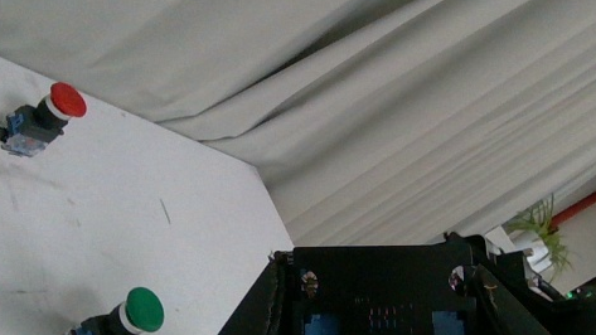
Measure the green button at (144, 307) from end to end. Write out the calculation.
Real size ≈ 3.5 cm
Opposite edges: (144, 287), (144, 330)
Apparent size = 330 − 287 = 43 px
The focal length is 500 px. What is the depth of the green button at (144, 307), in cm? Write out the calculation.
Distance from the camera = focal length × real size ÷ apparent size = 500 × 3.5 ÷ 43 = 40.7 cm
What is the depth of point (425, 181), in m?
1.407
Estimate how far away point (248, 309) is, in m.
0.081
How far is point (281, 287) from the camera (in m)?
0.087
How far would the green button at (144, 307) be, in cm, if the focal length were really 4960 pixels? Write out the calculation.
Distance from the camera = focal length × real size ÷ apparent size = 4960 × 3.5 ÷ 43 = 403.7 cm
